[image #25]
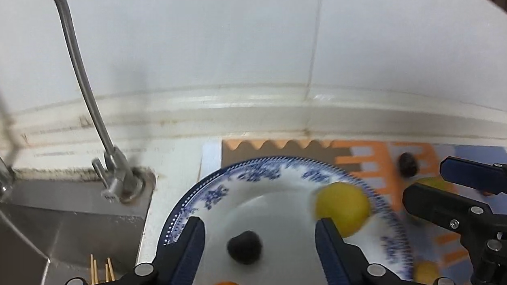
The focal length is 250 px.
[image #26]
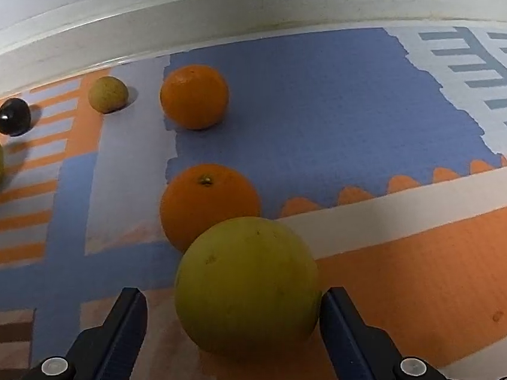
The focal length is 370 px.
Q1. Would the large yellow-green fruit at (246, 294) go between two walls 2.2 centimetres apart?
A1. no

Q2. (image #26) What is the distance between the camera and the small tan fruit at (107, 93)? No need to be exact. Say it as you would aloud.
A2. twenty-three centimetres

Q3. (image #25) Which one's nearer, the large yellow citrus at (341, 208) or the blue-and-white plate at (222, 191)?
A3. the large yellow citrus

